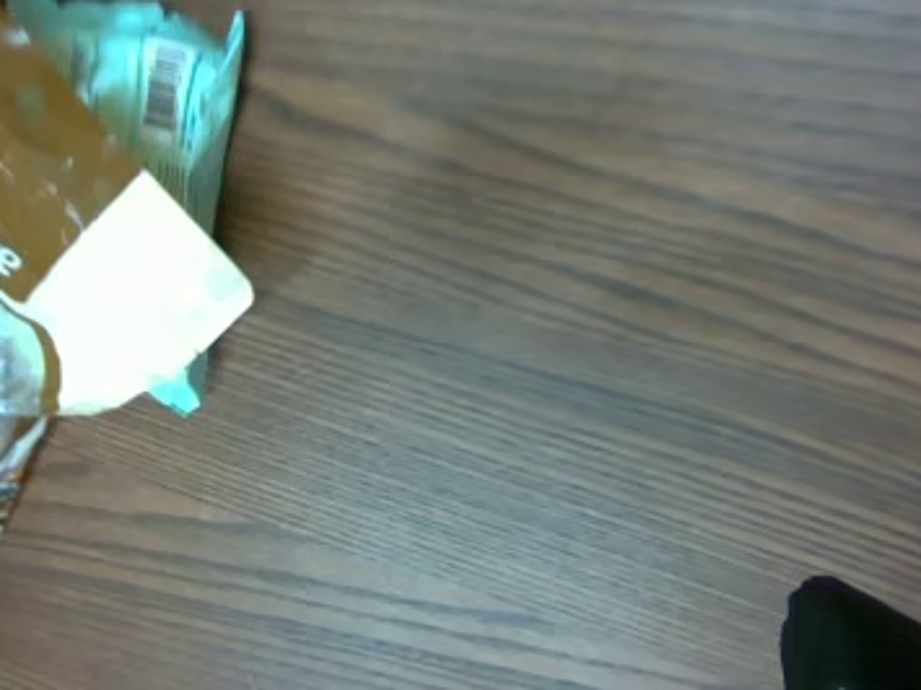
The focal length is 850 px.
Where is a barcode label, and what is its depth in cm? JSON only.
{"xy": [167, 53], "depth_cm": 24.8}
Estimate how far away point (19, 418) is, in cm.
28.4
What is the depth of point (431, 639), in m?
0.308
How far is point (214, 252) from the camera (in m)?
0.220
